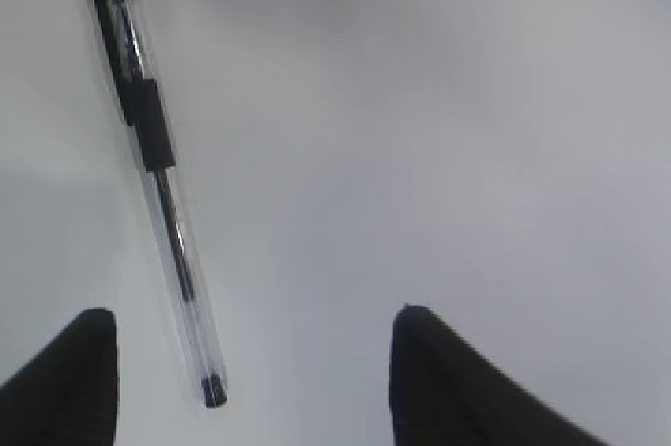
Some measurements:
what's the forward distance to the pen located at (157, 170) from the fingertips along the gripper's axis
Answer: roughly 106 millimetres
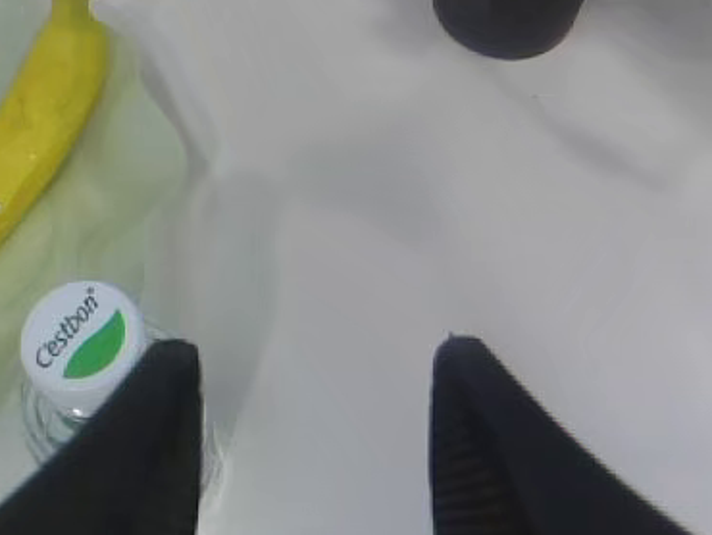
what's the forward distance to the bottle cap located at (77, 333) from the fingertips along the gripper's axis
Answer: roughly 113 millimetres
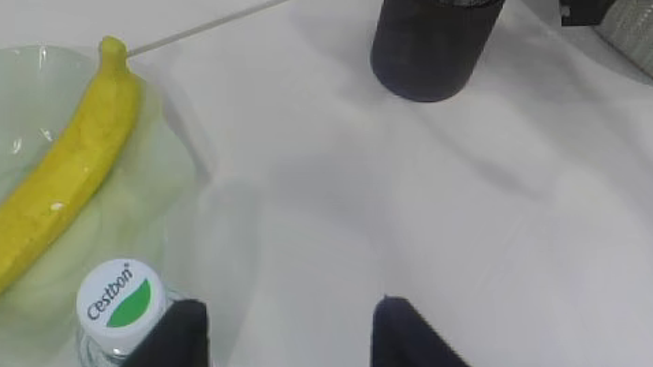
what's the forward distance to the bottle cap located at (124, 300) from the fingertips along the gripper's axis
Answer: roughly 111 millimetres
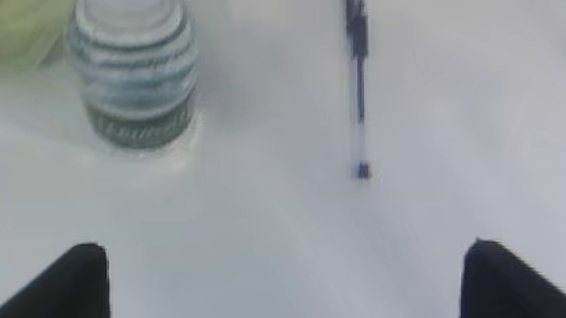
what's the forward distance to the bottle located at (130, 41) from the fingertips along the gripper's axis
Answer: roughly 164 millimetres
